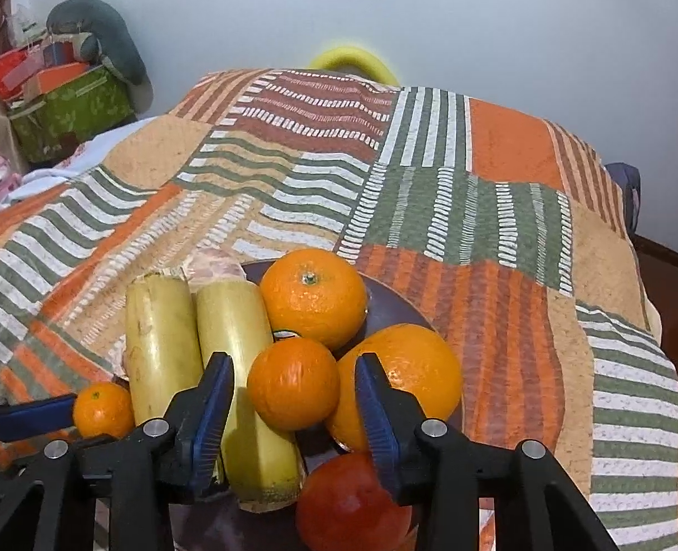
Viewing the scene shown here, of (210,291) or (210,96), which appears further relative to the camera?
(210,96)

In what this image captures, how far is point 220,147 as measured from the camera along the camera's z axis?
34.7 centimetres

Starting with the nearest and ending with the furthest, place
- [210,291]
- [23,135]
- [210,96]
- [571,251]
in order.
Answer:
[210,291], [571,251], [210,96], [23,135]

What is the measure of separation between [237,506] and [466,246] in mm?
249

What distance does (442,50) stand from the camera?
0.933m

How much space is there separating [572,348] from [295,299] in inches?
7.98

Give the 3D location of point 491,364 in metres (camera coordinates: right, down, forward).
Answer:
(0.099, 0.056, 0.201)

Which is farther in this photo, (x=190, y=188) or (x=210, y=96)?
(x=210, y=96)

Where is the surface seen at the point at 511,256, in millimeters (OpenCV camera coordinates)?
(141, -16, 256)

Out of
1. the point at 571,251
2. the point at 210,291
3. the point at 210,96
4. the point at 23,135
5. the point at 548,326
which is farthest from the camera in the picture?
the point at 23,135

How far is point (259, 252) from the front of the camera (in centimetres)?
26.0

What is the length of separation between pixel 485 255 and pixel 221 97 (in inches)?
14.73

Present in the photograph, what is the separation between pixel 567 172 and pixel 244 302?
1.259 feet

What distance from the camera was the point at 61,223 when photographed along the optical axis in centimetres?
24.5

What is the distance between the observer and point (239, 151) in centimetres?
34.4

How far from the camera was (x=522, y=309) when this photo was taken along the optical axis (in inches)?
9.17

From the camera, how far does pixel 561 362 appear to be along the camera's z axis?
199mm

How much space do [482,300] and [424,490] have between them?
18.9 cm

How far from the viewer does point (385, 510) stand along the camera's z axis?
0.105 m

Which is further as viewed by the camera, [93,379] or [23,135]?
[23,135]

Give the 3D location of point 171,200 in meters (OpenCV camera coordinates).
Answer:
(-0.159, -0.073, 0.296)

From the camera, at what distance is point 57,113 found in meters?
0.861

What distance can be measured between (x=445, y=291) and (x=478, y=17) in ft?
3.552
